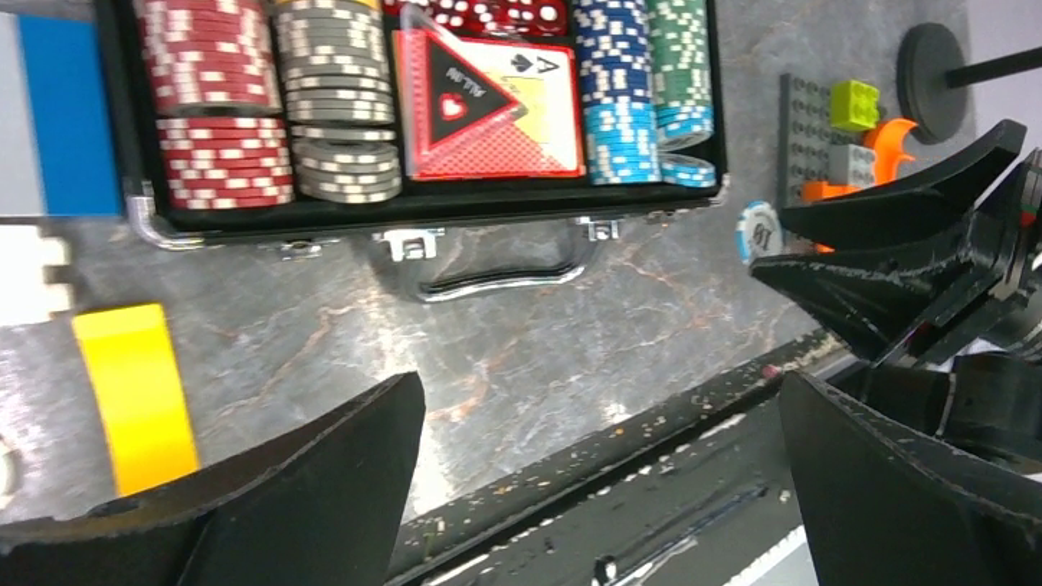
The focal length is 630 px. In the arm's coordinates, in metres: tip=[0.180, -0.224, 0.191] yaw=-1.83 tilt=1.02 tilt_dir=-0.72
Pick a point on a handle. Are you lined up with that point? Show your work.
Handle: at (456, 287)
Spot straight below the gripper: (377, 347)
Gap right in the picture ≈ 0.037 m
Gap up in the picture ≈ 0.028 m
Picture right, in the arm's axes = (cos(yaw), sin(yaw)) = (cos(-1.83), sin(-1.83)) = (-0.256, -0.967)
Picture up, in the arm's axes = (-sin(yaw), cos(yaw)) = (0.967, -0.256)
Move = gap right × picture right + gap up × picture up = 0.037 × (-0.256, -0.967) + 0.028 × (0.967, -0.256) = (0.018, -0.043) m
New position = tip + move = (0.180, -0.224) + (0.018, -0.043) = (0.198, -0.267) m
Length of the move = √(0.018² + (-0.043)²) = 0.047 m
Lined up (within 0.02 m)? 0.047 ≥ 0.02, so no
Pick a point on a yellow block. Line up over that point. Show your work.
Yellow block: at (121, 336)
Spot straight below the gripper: (377, 347)
Gap right in the picture ≈ -0.096 m
Gap up in the picture ≈ 0.009 m
Picture right, in the arm's axes = (cos(yaw), sin(yaw)) = (cos(-1.83), sin(-1.83)) = (-0.256, -0.967)
Picture up, in the arm's axes = (-sin(yaw), cos(yaw)) = (0.967, -0.256)
Move = gap right × picture right + gap up × picture up = -0.096 × (-0.256, -0.967) + 0.009 × (0.967, -0.256) = (0.033, 0.091) m
New position = tip + move = (0.180, -0.224) + (0.033, 0.091) = (0.213, -0.133) m
Length of the move = √(0.033² + 0.091²) = 0.097 m
Already lined up (within 0.02 m)? 0.097 ≥ 0.02, so no
